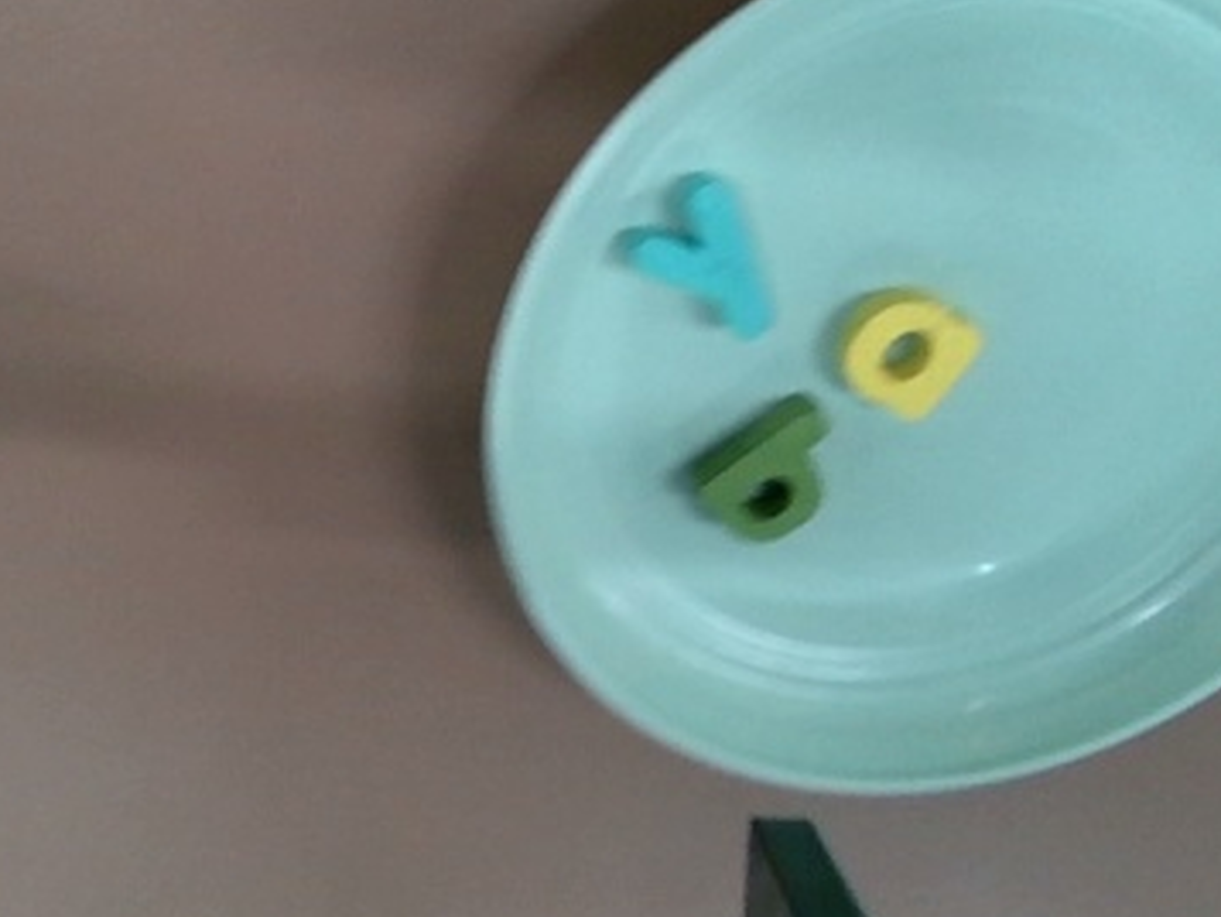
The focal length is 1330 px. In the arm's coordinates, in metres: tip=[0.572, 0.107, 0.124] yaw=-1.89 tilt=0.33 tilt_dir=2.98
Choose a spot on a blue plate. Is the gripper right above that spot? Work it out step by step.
Blue plate: pixel (1144, 135)
Spot straight below the gripper: (364, 389)
Error right in the picture ≈ 0.155 m
Error up in the picture ≈ 0.054 m
Picture right, in the arm's axes = (cos(yaw), sin(yaw)) = (cos(-1.89), sin(-1.89)) = (-0.314, -0.949)
Picture up, in the arm's axes = (-sin(yaw), cos(yaw)) = (0.949, -0.314)
Move = error right * picture right + error up * picture up = 0.155 * (-0.314, -0.949) + 0.054 * (0.949, -0.314) = (0.003, -0.164) m
New position = tip + move = (0.572, 0.107) + (0.003, -0.164) = (0.575, -0.057) m
Length of the move = sqrt(0.003^2 + (-0.164)^2) = 0.164 m
Lined up (within 0.02 m)? 0.164 >= 0.02, so no
